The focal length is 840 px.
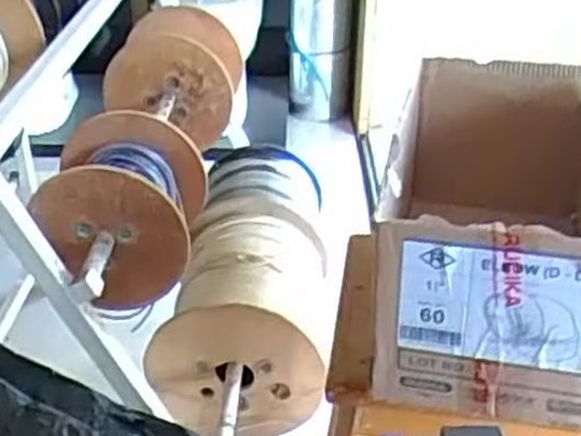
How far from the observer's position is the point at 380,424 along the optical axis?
892 millimetres

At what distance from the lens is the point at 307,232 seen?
159.8 cm

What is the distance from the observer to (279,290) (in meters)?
1.484

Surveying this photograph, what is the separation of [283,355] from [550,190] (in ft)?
1.651

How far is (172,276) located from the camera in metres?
1.104

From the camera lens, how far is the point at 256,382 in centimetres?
140.3

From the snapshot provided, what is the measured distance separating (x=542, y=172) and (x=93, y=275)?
606 millimetres

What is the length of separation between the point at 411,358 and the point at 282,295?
2.330 ft

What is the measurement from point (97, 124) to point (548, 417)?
0.714 metres

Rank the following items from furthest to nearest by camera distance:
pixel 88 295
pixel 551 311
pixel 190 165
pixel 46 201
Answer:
pixel 190 165 → pixel 46 201 → pixel 88 295 → pixel 551 311

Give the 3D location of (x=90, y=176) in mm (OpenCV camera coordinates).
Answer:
(-247, -52, 1037)

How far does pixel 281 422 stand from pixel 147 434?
32.80 inches

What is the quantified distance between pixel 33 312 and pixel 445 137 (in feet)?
4.268

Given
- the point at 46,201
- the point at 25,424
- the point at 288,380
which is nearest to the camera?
the point at 25,424

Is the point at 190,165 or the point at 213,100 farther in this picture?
the point at 213,100

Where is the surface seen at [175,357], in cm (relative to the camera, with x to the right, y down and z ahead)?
(-18.8, 22.8, 137.0)

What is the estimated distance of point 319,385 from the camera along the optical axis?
140.4 cm

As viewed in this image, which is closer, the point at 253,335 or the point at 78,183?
the point at 78,183

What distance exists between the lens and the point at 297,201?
1.811m

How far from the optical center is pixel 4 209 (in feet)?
3.009

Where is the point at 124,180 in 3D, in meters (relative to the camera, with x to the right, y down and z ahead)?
(-0.208, -0.047, 1.046)

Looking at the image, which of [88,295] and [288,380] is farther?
[288,380]

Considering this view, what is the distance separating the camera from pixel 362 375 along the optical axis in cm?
87.1
